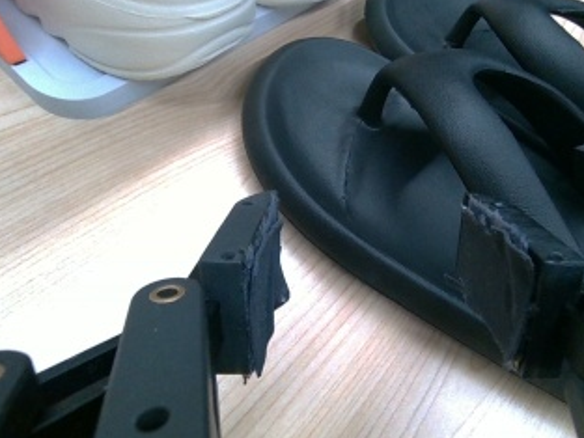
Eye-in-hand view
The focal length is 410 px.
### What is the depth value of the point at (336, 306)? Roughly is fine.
17 cm

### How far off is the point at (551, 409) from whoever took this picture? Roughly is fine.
16 cm

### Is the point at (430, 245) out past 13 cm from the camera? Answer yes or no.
Yes

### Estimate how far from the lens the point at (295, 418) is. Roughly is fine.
15 cm

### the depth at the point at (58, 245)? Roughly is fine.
16 cm

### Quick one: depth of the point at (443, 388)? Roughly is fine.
16 cm

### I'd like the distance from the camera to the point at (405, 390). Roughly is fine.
16 cm

